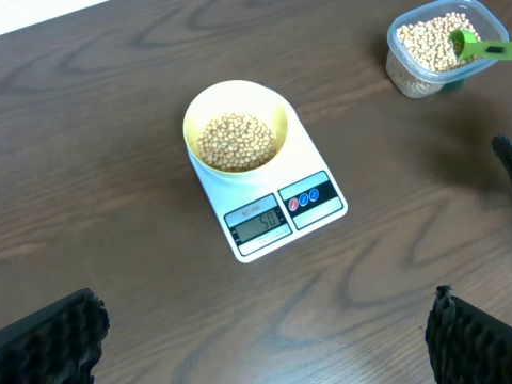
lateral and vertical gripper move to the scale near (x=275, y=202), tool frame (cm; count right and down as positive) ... 0.7, 12.5
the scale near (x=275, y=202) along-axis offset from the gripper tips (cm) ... 30.4
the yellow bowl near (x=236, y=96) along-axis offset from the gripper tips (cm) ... 35.5
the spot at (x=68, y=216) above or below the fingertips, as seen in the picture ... above
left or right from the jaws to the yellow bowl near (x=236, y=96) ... left
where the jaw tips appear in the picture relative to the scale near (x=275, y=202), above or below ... below
